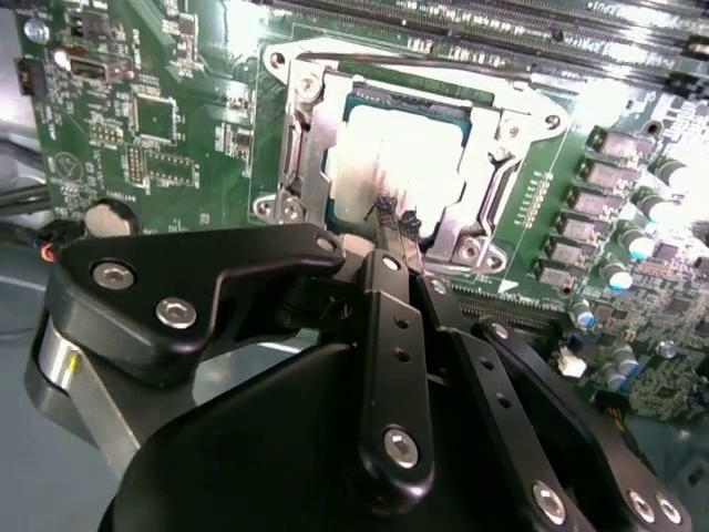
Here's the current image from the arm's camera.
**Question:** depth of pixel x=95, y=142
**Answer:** 17.4 cm

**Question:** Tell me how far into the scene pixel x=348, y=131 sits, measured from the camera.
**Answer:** 15.0 cm

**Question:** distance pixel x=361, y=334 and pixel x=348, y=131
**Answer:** 8.5 cm

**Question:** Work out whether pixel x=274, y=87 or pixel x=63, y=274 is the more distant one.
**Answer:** pixel x=274, y=87

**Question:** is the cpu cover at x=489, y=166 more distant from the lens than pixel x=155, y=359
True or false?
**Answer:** true

